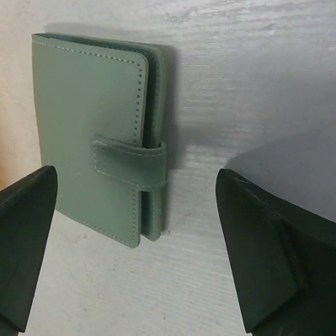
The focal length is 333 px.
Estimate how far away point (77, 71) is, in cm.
15.6
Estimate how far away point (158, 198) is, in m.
0.164
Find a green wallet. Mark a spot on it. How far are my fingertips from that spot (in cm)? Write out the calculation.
Where the fingertips would meet: at (136, 174), depth ~ 14.9 cm
Green wallet: at (90, 134), depth ~ 16.3 cm
Forward = object depth - fingertip depth = 16.3 - 14.9 = 1.4 cm
Right of the fingertips ~ -2.3 cm
Down from the fingertips ~ -1.8 cm
Total distance = sqrt(forward**2 + right**2 + down**2) = sqrt(1.4**2 + (-2.3)**2 + (-1.8)**2) = 3.2 cm
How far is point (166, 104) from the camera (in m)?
0.152
